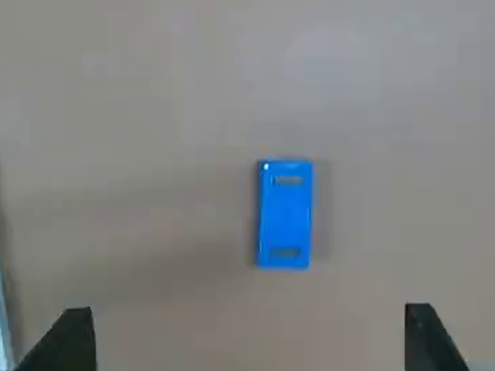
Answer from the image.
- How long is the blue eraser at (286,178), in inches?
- It's 4in long.
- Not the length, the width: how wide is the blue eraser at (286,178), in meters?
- I'd say 0.05m.
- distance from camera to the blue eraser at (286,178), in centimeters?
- It's roughly 53cm from the lens.
